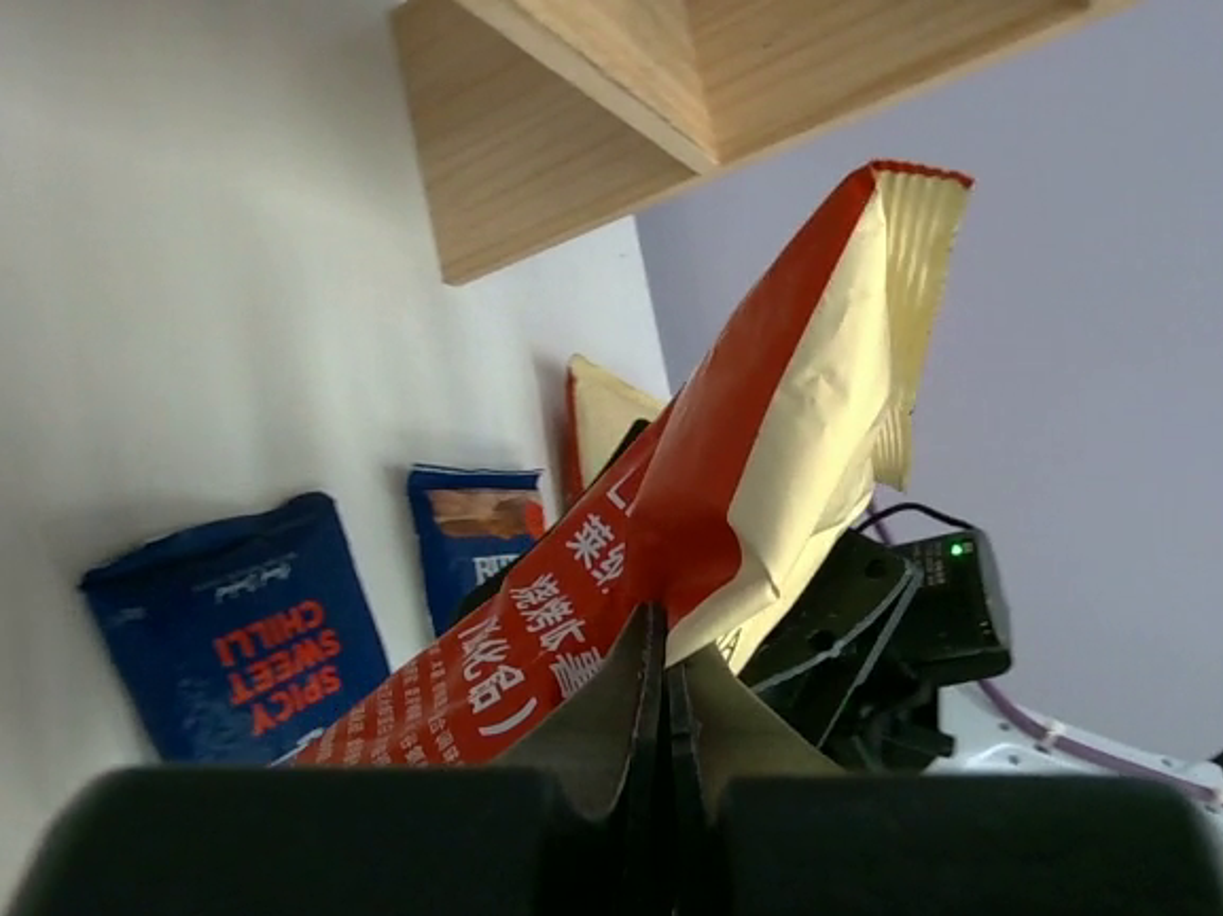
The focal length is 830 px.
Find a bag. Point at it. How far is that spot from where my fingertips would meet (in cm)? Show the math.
Where the fingertips would meet: at (670, 624), depth ≈ 14.9 cm
Bag: at (238, 630), depth ≈ 36.3 cm
Forward = object depth - fingertip depth = 36.3 - 14.9 = 21.4 cm
Right of the fingertips ≈ -19.4 cm
Down from the fingertips ≈ 3.1 cm
Total distance = √(forward² + right² + down²) = √(21.4² + (-19.4)² + 3.1²) = 29.1 cm
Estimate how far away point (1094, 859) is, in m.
0.031
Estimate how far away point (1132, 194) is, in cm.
73.7
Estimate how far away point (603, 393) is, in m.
0.659
